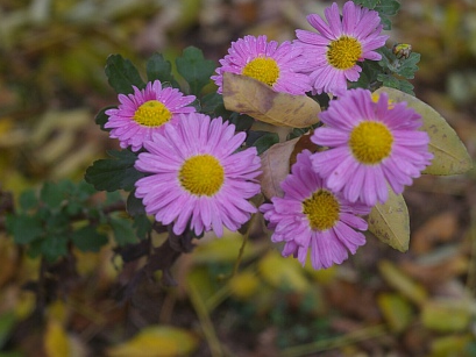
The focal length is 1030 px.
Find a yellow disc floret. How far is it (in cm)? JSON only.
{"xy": [370, 142], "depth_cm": 36.3}
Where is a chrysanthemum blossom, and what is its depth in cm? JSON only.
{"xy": [198, 176], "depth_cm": 38.1}
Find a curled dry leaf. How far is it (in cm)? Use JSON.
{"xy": [268, 102], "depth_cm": 37.8}
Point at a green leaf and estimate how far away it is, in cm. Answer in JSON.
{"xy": [439, 137], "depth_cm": 38.6}
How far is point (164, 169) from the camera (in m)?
0.38
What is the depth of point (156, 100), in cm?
39.7
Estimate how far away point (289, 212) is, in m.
0.38
